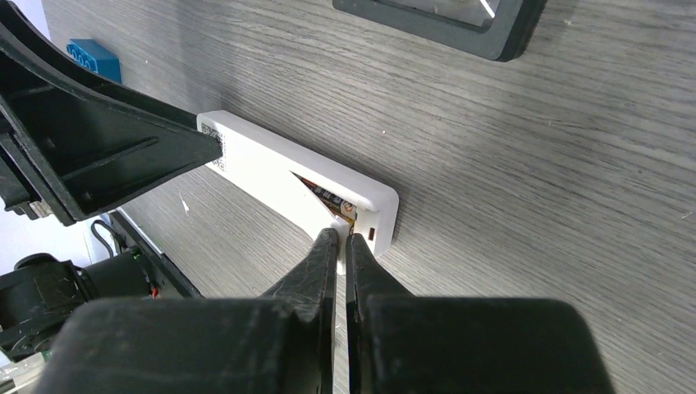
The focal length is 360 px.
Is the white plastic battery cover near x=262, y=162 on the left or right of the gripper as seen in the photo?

Left.

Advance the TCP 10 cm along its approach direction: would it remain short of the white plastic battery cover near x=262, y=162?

No.

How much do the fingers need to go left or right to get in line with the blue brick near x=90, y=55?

Left by 23.6 cm.

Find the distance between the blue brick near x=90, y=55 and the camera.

About 32.2 cm.

